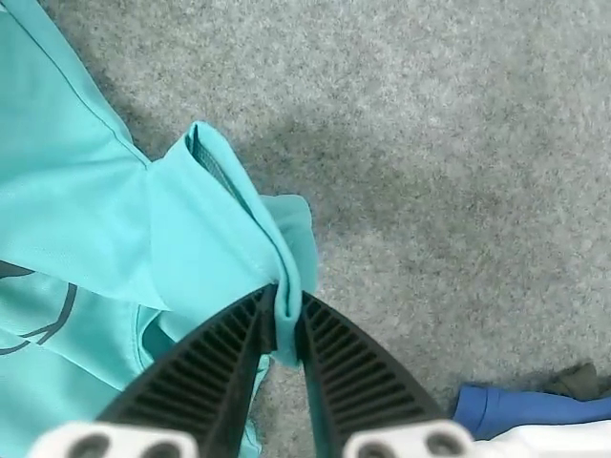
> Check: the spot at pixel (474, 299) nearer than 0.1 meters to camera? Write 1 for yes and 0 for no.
0
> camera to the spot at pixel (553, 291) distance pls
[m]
0.295 meters
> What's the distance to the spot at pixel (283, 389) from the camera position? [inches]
10.8 inches
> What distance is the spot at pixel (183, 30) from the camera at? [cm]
23.7 centimeters
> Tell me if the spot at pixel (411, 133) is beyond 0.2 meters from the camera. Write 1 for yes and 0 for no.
1
